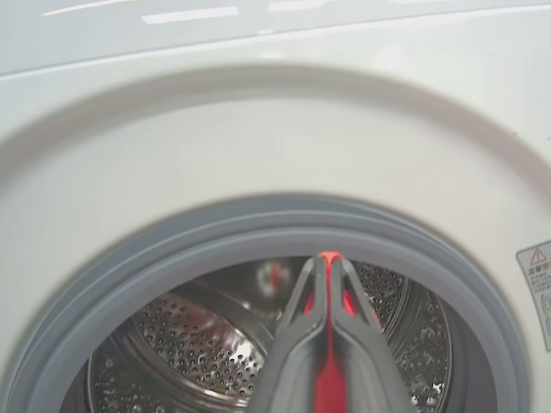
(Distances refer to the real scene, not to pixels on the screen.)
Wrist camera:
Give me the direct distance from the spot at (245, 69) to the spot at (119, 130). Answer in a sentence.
From the spot at (245, 69) to the spot at (119, 130) it is 0.049 meters.
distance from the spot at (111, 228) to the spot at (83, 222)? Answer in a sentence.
The straight-line distance between the spot at (111, 228) and the spot at (83, 222) is 0.011 meters.
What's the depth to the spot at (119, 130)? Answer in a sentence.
The distance between the lens and the spot at (119, 130) is 0.134 meters.
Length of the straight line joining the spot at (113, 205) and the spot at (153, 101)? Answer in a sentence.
The straight-line distance between the spot at (113, 205) and the spot at (153, 101) is 0.041 meters.
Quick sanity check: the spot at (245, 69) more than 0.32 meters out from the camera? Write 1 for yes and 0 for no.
0
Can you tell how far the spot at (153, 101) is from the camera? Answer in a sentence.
Relative to the camera, the spot at (153, 101) sits at a depth of 0.132 meters.
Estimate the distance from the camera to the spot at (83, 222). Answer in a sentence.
Seen from the camera, the spot at (83, 222) lies at a depth of 0.142 meters.
